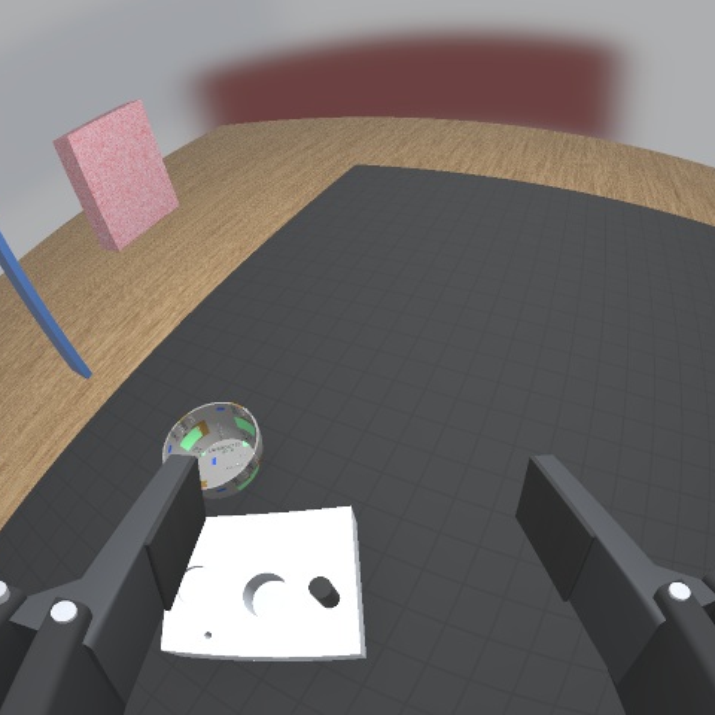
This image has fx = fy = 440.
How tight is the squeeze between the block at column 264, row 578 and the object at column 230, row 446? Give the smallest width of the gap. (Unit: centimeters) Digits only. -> 2.1
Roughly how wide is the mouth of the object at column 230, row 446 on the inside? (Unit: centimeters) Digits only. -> 9.8
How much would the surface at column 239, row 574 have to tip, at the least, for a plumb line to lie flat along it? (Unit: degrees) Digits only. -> 90
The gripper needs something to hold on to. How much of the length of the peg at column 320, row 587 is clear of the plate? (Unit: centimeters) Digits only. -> 3.7
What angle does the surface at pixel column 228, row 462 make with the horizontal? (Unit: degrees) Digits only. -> 0
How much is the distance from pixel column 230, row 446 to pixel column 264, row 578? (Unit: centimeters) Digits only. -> 16.1
